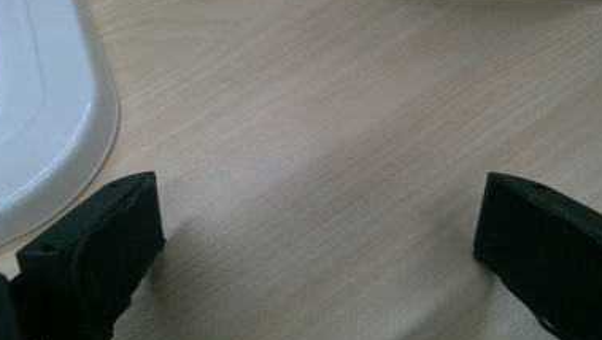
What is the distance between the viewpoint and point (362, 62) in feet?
0.436

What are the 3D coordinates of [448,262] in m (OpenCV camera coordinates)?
(0.042, 0.027, 0.100)

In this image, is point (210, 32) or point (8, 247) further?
point (210, 32)

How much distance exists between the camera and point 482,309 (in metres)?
0.095

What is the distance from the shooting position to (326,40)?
13.8 cm

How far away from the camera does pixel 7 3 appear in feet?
0.450

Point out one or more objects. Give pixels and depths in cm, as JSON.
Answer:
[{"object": "white bin lid", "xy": [23, 115], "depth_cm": 11.1}]

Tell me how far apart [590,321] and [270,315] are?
0.223 ft

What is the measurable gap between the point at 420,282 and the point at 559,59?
10.6cm

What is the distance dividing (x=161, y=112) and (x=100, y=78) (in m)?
0.023

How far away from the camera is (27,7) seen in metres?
0.130

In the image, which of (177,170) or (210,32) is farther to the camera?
(210,32)

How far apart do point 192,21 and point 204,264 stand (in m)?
0.101

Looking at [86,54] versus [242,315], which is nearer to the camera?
[242,315]

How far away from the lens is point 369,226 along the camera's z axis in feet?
0.342

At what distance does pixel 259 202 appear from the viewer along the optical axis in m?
0.107

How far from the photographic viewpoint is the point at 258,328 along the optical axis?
0.091 meters

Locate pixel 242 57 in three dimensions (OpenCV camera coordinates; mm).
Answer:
(-23, -44, 133)
